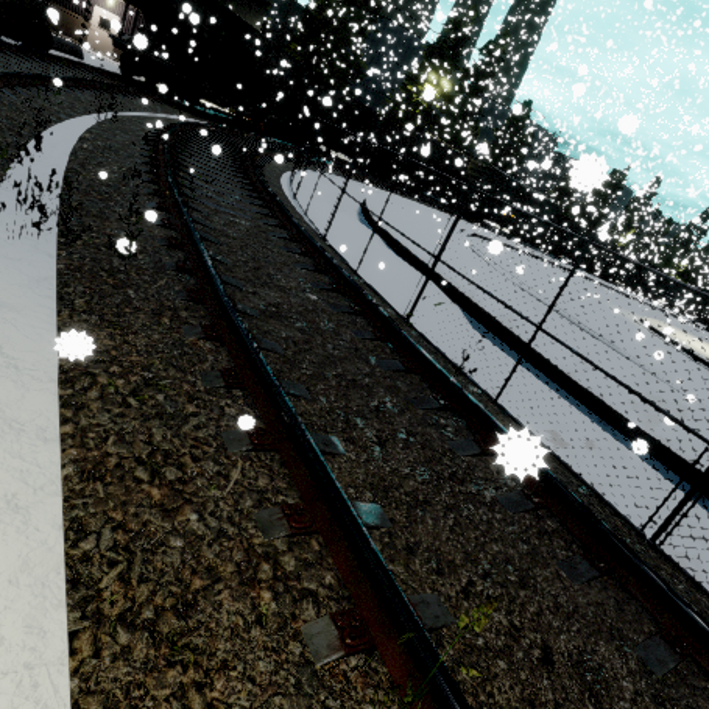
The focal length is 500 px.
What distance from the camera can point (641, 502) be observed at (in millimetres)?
5077

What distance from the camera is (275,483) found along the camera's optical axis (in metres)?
2.84

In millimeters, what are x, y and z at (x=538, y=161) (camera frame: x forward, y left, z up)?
(66464, -25211, 26406)

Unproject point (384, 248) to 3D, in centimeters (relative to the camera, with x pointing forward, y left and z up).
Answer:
(1259, -78, 269)

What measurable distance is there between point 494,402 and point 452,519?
2757 mm

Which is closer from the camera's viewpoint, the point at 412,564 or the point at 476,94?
the point at 412,564

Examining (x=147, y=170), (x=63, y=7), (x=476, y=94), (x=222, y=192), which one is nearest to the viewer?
(x=147, y=170)

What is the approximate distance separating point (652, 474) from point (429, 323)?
148 inches

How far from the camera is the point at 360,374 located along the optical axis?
4705 mm

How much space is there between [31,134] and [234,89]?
18.5 m

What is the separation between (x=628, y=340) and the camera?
18.2 metres

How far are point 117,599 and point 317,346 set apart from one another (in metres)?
3.07

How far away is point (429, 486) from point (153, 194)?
5.96 metres

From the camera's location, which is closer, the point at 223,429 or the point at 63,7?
the point at 223,429

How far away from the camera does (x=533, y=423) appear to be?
5.86 meters

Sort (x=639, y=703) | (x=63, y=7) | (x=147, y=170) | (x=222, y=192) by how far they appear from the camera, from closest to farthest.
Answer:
(x=639, y=703) → (x=147, y=170) → (x=222, y=192) → (x=63, y=7)

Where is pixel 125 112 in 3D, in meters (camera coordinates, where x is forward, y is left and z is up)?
(14.49, 6.42, 6.83)

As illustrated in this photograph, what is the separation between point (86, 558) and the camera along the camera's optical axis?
2.16m

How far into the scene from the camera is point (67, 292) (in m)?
4.08

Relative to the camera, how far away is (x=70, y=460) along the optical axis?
2.60 meters

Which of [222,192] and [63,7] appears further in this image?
[63,7]

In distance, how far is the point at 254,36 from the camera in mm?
23352

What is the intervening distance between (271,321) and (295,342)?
379 mm
